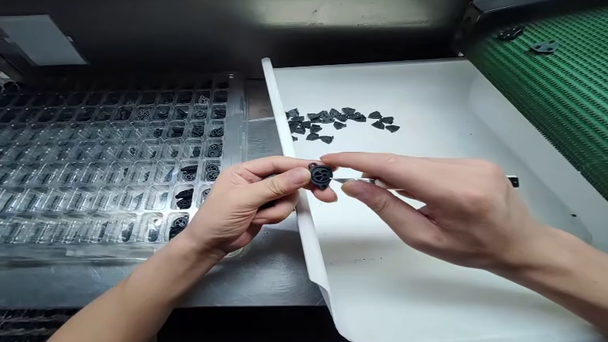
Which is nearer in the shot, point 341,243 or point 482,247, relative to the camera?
point 482,247

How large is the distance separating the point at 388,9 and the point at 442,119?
252 mm

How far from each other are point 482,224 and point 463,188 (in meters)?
0.030

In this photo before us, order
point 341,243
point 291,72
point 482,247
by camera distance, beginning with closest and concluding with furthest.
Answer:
point 482,247, point 341,243, point 291,72

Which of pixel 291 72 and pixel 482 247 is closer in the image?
pixel 482 247

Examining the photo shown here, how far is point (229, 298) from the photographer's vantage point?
284 millimetres

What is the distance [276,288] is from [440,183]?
0.831 ft

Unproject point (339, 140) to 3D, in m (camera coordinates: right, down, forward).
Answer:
(0.055, -0.069, 0.427)

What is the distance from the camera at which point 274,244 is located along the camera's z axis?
1.068ft

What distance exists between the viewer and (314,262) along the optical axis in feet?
0.695

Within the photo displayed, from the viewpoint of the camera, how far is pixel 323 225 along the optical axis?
344 mm

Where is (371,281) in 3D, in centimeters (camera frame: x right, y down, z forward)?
(6.3, 14.4, 25.8)

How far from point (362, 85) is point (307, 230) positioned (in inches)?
16.04

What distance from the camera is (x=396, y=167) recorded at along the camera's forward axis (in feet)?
0.542

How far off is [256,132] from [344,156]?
0.988 feet

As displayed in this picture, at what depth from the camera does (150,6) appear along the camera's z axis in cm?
88.2

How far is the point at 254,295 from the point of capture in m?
0.289

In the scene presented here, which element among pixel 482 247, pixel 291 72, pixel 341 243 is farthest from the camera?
pixel 291 72

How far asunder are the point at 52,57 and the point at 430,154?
68.9cm

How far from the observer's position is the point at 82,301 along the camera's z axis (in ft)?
0.826

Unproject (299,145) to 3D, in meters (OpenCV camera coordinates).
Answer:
(-0.010, -0.057, 0.412)

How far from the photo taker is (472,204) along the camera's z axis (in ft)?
0.511
